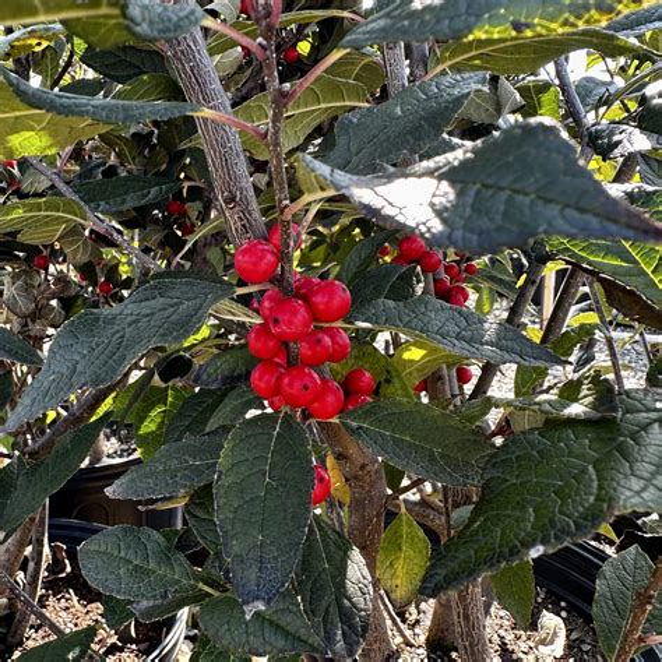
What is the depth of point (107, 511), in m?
0.47
